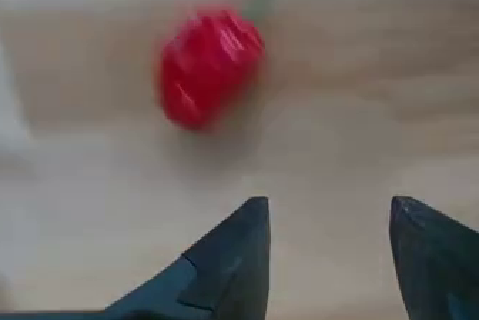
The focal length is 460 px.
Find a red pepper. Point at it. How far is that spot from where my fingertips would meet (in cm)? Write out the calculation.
Where the fingertips would meet: at (341, 216), depth ~ 10.9 cm
Red pepper: at (213, 52), depth ~ 13.1 cm
Forward = object depth - fingertip depth = 13.1 - 10.9 = 2.2 cm
Right of the fingertips ~ -3.4 cm
Down from the fingertips ~ -4.3 cm
Straight-line distance = sqrt(forward**2 + right**2 + down**2) = sqrt(2.2**2 + (-3.4)**2 + (-4.3)**2) = 5.9 cm
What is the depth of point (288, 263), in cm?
16.4
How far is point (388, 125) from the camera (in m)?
0.156
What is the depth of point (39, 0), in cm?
13.7
